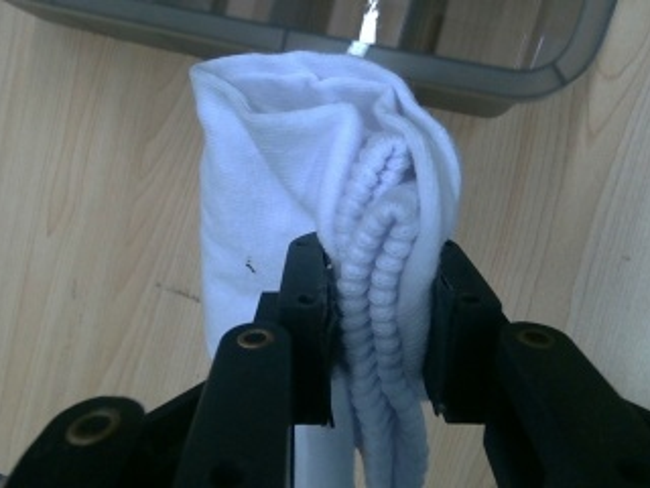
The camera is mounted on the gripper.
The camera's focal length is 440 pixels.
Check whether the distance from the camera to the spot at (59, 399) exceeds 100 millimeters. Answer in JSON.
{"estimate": true}
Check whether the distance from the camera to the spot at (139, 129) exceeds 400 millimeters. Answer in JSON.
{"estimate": false}
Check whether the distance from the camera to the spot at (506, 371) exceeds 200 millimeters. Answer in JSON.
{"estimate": false}
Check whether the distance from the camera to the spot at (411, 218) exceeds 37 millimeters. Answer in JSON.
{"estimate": true}
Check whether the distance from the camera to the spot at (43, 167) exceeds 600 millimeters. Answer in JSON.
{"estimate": false}
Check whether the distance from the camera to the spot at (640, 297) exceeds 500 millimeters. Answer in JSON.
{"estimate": false}
